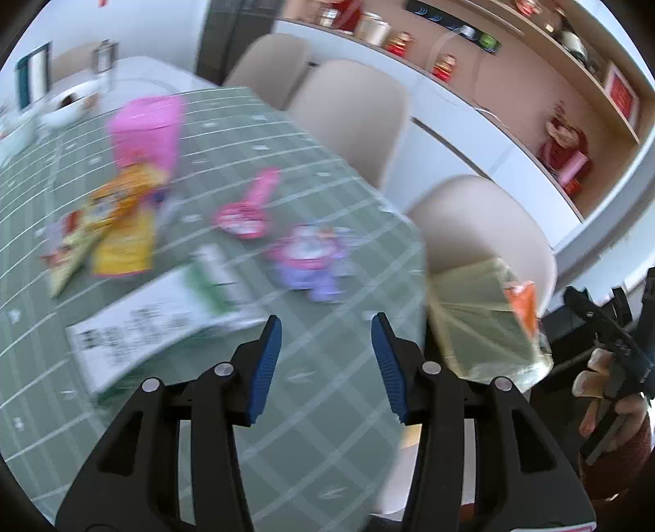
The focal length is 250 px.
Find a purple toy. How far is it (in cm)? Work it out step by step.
Location: (308, 259)
Opposite edges: (304, 289), (313, 225)
Span in pixels = √((313 − 304)² + (289 − 225)²) = 65 px
Actual span ≈ 6.1 cm
Depth = focal length × actual span / span in pixels = 250 × 6.1 / 65 = 23.5 cm
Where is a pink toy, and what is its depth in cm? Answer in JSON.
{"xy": [244, 218], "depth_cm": 24.3}
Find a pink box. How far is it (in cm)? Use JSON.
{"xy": [144, 131], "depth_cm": 17.8}
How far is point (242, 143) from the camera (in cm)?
34.2
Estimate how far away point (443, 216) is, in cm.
36.0
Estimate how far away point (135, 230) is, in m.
0.169
